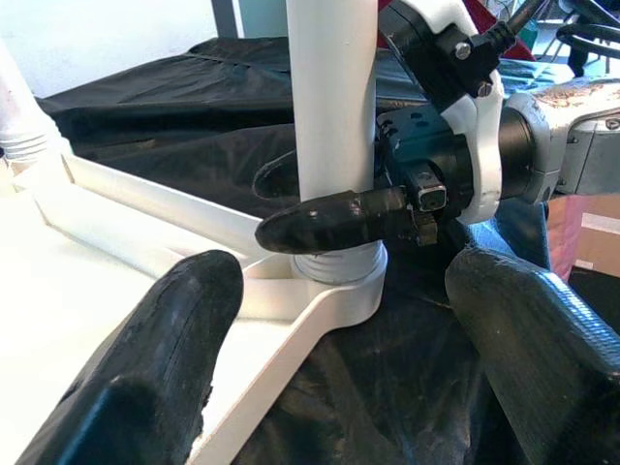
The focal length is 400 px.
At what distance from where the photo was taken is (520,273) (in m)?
0.077

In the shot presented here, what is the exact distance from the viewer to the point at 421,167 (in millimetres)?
179

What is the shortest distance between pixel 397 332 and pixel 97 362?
19.7 cm

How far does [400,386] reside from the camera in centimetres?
20.7

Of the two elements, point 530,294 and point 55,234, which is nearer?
point 530,294

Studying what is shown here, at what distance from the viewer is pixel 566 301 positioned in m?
0.068

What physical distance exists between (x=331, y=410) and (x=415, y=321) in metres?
0.076

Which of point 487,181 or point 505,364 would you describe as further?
point 487,181

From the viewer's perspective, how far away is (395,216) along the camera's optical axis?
0.175m

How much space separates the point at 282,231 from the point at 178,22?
2.811ft

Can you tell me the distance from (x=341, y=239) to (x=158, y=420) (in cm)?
12.2

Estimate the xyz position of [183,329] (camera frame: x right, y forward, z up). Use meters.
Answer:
(-0.023, 0.069, -0.017)

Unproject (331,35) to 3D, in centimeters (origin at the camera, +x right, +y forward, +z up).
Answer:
(0.7, 15.4, 7.8)

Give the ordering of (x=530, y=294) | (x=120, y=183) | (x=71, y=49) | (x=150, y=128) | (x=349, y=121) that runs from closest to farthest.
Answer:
(x=530, y=294), (x=349, y=121), (x=120, y=183), (x=150, y=128), (x=71, y=49)

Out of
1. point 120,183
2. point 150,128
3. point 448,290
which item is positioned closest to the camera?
point 448,290

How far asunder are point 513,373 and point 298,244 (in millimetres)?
113

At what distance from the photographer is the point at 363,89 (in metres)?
0.168

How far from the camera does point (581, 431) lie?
60mm

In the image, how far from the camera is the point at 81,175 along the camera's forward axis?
1.149 ft

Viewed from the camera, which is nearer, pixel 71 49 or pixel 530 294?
pixel 530 294

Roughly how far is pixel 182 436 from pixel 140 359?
0.019 metres

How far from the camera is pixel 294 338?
7.77 inches

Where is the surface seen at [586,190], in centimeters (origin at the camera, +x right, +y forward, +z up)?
(13.8, 19.7, 2.2)
